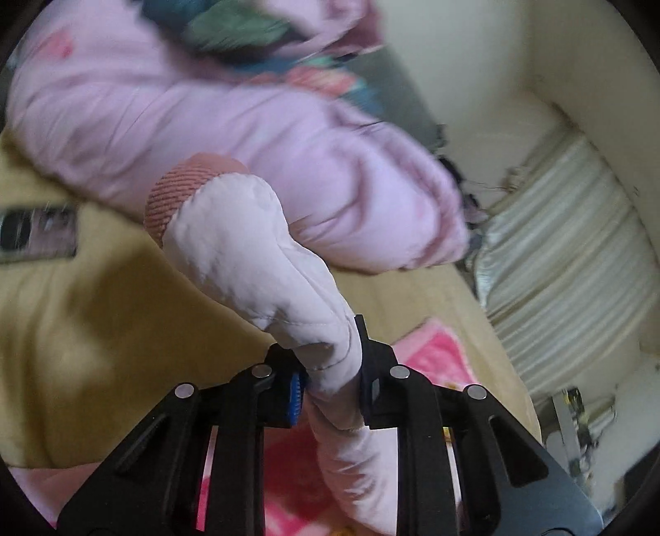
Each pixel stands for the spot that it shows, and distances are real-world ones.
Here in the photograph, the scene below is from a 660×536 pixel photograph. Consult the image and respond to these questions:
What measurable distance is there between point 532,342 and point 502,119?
244.4 cm

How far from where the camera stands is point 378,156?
424 millimetres

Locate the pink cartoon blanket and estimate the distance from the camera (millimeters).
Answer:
(433, 354), 527 millimeters

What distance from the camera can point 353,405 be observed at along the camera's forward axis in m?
0.086

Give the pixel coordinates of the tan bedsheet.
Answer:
(75, 329)

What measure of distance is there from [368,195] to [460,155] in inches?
102.24

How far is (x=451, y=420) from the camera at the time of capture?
6.3cm

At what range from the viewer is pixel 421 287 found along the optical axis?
79.4cm

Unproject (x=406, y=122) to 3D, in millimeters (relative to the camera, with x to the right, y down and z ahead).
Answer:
(423, -777, 1208)

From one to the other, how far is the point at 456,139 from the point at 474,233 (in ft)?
3.134

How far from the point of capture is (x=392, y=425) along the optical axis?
6.7 cm

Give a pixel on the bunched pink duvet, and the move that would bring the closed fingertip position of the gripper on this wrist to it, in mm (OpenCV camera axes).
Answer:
[206, 123], offset (-130, -182, 87)

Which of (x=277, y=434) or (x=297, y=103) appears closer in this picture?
(x=277, y=434)

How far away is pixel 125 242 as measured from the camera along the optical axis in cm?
21.5

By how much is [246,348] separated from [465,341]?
2.628 ft

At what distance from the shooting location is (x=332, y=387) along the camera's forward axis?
0.272ft

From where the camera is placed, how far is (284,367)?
8.6 centimetres

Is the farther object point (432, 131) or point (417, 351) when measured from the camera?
point (432, 131)

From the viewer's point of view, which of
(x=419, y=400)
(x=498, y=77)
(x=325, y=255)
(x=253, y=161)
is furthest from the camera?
(x=498, y=77)

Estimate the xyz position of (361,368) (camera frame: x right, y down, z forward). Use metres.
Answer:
(0.012, 0.038, 0.086)
